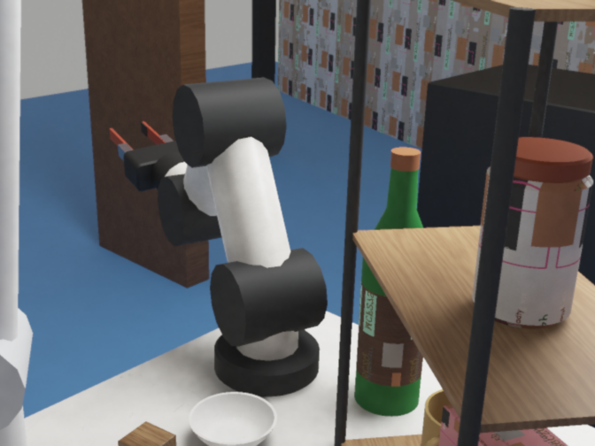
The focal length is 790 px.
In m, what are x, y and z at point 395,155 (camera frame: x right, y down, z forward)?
(0.101, -0.070, 0.818)

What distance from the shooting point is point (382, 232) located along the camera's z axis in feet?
2.487

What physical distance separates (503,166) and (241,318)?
1.741ft

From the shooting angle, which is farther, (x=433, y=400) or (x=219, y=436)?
(x=219, y=436)

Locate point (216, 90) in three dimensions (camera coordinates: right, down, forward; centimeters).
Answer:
(-9.5, -15.5, 92.3)

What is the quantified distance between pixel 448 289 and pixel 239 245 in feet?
1.104

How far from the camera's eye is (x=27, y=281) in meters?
2.695

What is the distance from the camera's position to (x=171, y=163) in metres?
1.162

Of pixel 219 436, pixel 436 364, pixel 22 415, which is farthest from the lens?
pixel 219 436

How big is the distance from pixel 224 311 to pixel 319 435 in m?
0.182

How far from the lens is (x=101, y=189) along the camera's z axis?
9.458ft

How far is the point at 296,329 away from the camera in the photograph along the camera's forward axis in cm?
94.2

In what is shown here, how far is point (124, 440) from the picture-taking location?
30.69 inches

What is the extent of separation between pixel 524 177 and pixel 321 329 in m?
0.577

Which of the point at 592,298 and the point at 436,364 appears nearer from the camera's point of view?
the point at 436,364

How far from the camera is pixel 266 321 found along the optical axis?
89.8cm

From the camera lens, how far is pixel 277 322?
0.909m
